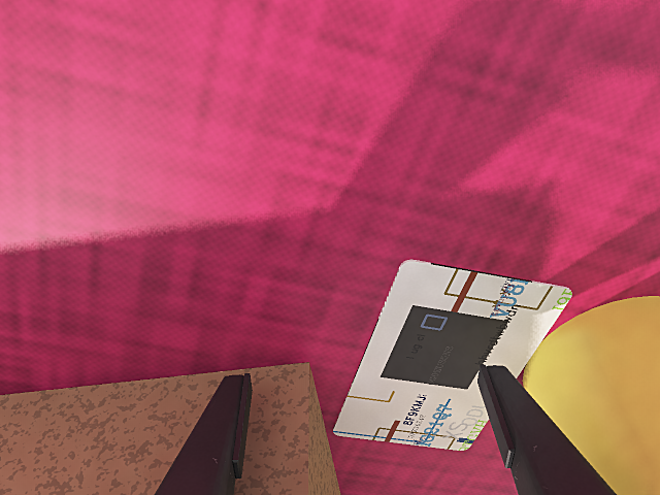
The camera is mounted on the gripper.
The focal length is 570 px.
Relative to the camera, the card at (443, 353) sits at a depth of 184 mm.
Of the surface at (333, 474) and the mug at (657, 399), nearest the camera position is the mug at (657, 399).
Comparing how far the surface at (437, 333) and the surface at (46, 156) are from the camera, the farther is the surface at (437, 333).
